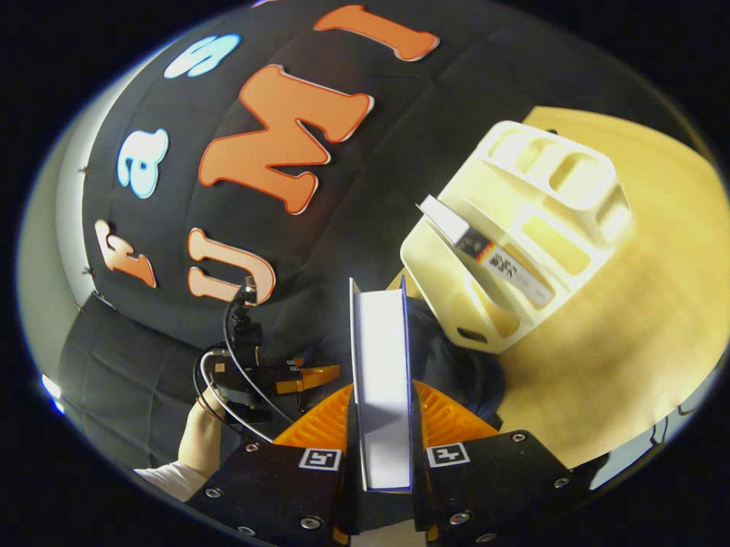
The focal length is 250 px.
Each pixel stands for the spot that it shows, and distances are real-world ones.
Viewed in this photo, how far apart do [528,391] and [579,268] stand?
25.5 centimetres

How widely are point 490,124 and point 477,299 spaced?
514mm

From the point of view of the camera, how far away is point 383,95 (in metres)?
0.395

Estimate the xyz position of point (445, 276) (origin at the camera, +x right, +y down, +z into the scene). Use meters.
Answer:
(0.165, 0.007, 0.479)

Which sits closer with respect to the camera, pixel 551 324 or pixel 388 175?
pixel 551 324

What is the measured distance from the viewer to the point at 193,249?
0.556 meters

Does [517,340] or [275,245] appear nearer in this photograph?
[517,340]

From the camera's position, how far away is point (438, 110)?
430 millimetres

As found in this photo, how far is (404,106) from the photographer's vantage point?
0.420 meters

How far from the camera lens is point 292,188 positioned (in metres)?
0.509

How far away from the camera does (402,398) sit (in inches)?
4.76

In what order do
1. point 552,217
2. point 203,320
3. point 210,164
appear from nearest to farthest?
point 552,217 → point 210,164 → point 203,320

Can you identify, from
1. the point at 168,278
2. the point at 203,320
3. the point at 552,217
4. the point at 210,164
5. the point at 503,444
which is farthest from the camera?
the point at 203,320

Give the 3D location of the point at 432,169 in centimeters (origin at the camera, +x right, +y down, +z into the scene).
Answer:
(16.4, -29.3, 54.0)

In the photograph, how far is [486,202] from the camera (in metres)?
0.398

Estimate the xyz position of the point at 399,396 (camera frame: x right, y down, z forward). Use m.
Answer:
(0.019, 0.079, 0.122)

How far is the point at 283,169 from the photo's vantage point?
473mm

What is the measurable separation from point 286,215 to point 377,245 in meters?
0.264

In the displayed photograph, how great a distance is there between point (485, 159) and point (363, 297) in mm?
362

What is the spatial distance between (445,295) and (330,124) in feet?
1.513

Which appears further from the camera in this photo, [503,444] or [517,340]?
[517,340]

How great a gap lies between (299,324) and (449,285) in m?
0.560

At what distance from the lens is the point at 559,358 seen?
10.95 inches
